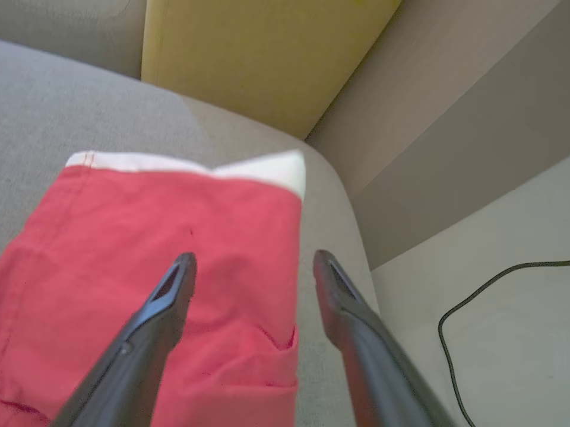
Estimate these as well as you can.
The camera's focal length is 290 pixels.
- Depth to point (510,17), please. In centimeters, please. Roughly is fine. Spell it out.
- Thirty centimetres.
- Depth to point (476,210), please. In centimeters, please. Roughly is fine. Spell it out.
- Fifty-three centimetres.
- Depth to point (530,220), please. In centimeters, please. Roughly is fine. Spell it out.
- Forty-six centimetres.
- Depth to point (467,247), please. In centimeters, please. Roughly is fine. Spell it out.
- Fifty-three centimetres.
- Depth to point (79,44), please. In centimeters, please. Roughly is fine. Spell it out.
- Forty-one centimetres.
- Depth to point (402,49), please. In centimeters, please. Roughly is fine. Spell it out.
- Forty-one centimetres.
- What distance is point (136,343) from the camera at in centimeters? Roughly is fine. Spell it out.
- Seven centimetres.
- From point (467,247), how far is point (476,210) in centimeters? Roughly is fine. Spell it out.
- Six centimetres.
